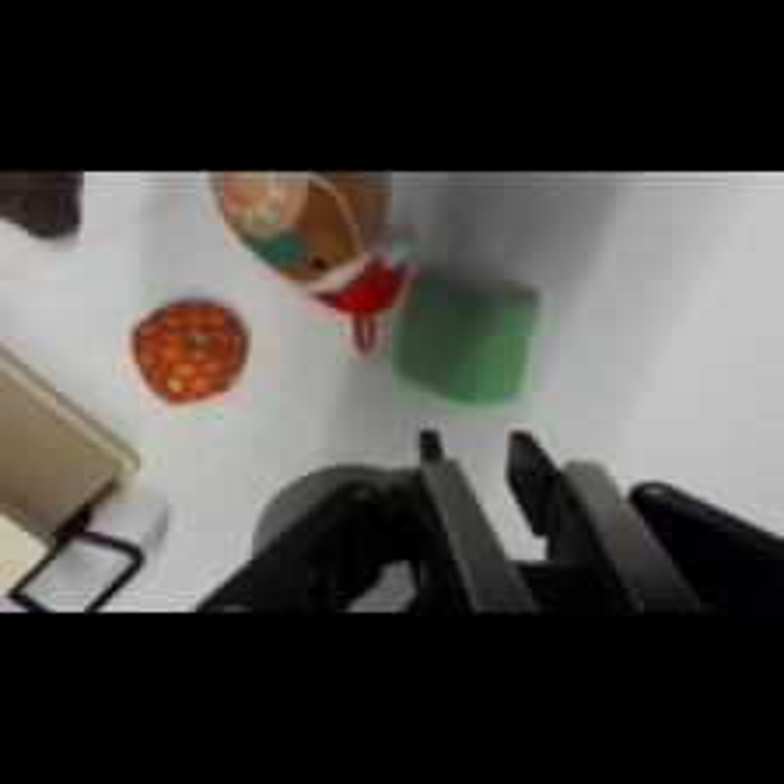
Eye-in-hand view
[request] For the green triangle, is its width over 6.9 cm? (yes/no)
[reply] yes
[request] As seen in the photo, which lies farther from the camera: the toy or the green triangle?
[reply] the green triangle
